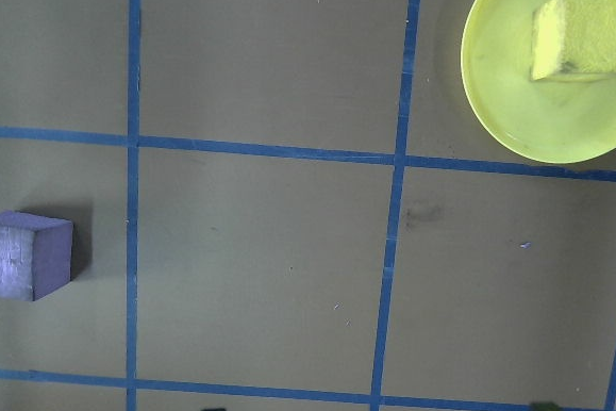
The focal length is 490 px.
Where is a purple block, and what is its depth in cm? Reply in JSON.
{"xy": [33, 244], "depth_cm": 41.0}
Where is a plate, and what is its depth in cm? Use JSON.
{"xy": [551, 121], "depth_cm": 44.4}
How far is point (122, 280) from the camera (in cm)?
47.5
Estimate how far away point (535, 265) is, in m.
0.474
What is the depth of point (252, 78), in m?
0.440
